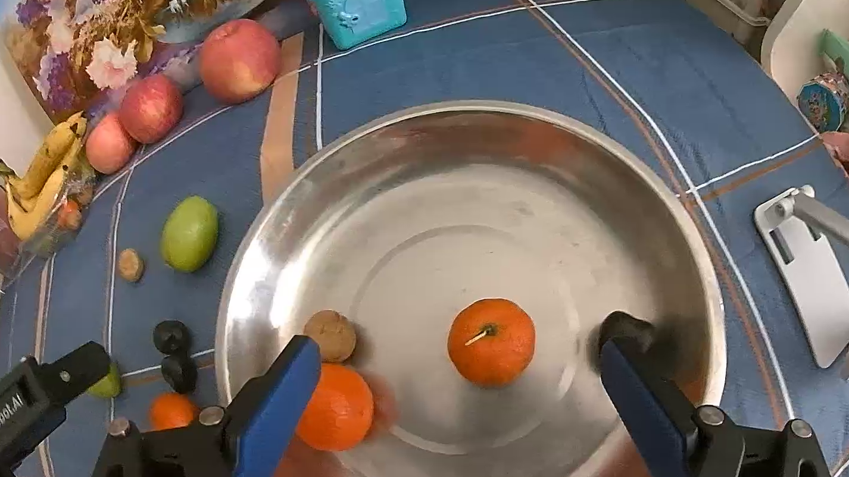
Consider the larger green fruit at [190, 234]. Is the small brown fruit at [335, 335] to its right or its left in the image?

Right.

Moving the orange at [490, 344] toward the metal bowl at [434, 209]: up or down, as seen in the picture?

Up.

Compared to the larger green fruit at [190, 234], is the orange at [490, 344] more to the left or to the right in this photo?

Right.

